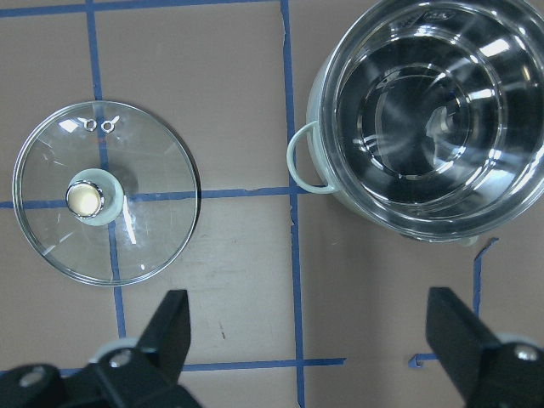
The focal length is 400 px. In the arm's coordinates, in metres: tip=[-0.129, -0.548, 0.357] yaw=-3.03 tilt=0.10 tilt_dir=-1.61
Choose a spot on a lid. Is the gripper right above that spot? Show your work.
Lid: pixel (106, 184)
Going straight down, the gripper lands at: (290, 204)
Gap right in the image ≈ -0.216 m
Gap up in the image ≈ 0.030 m
Image right, in the arm's axes = (cos(yaw), sin(yaw)) = (cos(-3.03), sin(-3.03)) = (-0.994, -0.111)
Image up, in the arm's axes = (-sin(yaw), cos(yaw)) = (0.111, -0.994)
Move = gap right * image right + gap up * image up = -0.216 * (-0.994, -0.111) + 0.030 * (0.111, -0.994) = (0.218, -0.006) m
New position = tip + move = (-0.129, -0.548) + (0.218, -0.006) = (0.089, -0.554) m
Distance to move = sqrt(0.218^2 + (-0.006)^2) = 0.218 m
Lined up (within 0.02 m)? 0.218 >= 0.02, so no
